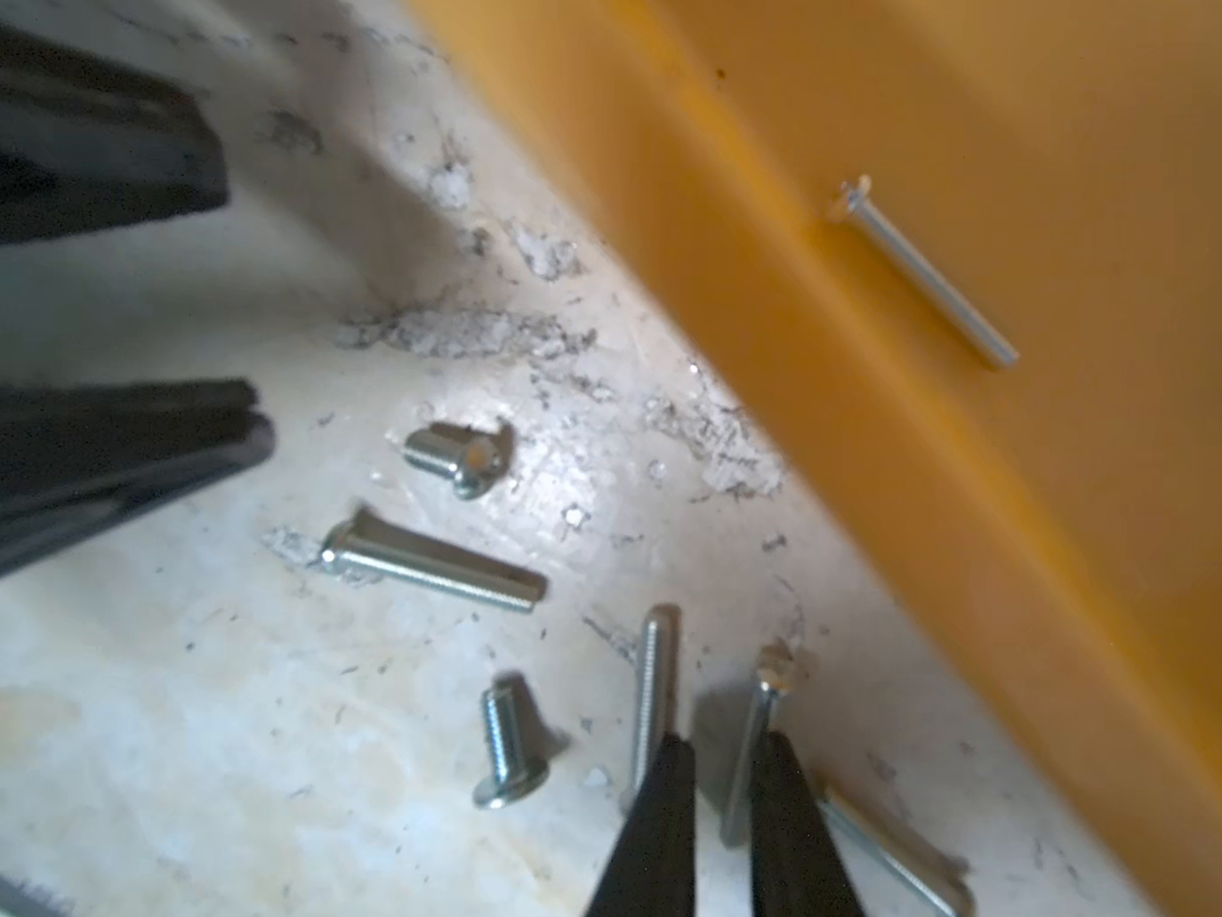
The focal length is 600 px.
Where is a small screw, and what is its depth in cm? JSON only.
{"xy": [451, 452], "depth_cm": 8.9}
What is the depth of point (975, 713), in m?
0.098
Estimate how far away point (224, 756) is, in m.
0.105
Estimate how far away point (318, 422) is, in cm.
9.4
